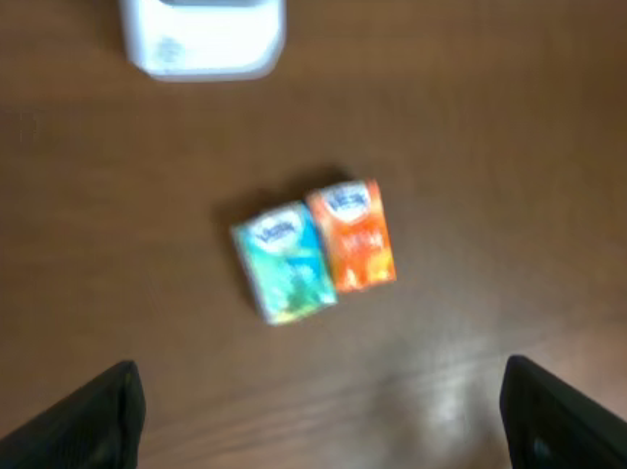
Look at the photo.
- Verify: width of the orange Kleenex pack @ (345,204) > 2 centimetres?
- Yes.
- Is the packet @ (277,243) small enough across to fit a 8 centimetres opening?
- Yes.
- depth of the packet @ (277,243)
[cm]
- 32.5 centimetres.
